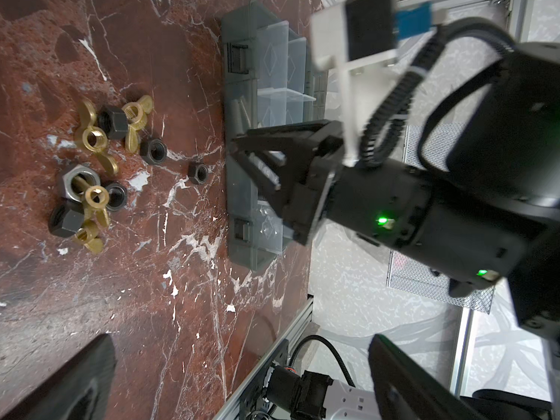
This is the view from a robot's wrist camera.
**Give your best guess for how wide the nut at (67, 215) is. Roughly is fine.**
2 centimetres

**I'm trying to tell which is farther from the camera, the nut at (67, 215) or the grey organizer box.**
the grey organizer box

